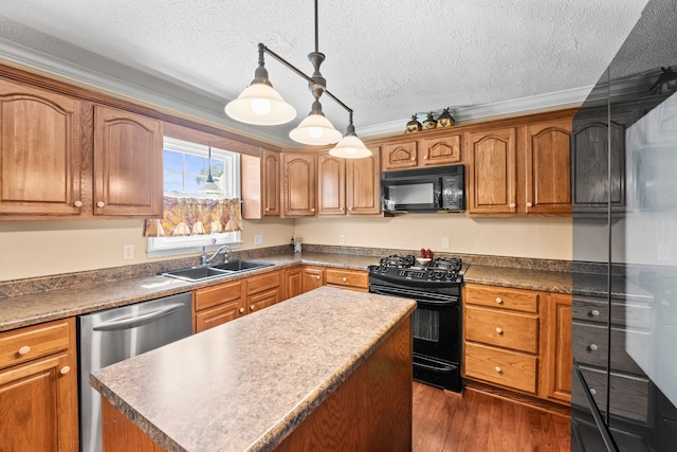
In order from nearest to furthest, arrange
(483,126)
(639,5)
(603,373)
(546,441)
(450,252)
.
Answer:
(603,373)
(639,5)
(546,441)
(483,126)
(450,252)

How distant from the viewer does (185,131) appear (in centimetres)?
252

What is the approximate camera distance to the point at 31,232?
1.92 m

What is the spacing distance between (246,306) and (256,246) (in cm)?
102

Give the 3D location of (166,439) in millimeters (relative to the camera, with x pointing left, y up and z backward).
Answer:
(342, -425, -587)

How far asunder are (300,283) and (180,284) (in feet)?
4.35

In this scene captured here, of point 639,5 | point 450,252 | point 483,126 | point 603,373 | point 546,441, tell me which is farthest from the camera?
point 450,252

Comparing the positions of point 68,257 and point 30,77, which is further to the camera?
point 68,257

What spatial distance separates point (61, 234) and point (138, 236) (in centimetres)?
48

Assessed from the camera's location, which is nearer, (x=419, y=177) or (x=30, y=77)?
(x=30, y=77)

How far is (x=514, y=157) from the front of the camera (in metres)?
2.48

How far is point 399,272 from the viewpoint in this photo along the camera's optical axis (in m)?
2.67

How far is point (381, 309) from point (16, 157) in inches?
84.4

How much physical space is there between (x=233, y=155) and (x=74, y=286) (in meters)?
1.86

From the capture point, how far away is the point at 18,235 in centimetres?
187

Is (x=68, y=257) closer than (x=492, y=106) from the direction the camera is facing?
Yes

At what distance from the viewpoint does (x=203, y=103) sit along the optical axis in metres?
2.79

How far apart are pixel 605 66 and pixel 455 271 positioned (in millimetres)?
1808

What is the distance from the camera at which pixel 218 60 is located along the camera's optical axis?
6.81ft

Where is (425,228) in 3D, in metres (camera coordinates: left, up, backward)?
(-0.94, -0.02, -3.19)

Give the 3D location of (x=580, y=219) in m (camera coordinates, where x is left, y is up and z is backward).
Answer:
(-1.16, 0.03, -1.41)

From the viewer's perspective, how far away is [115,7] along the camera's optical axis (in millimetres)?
1557

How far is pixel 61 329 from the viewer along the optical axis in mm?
1551
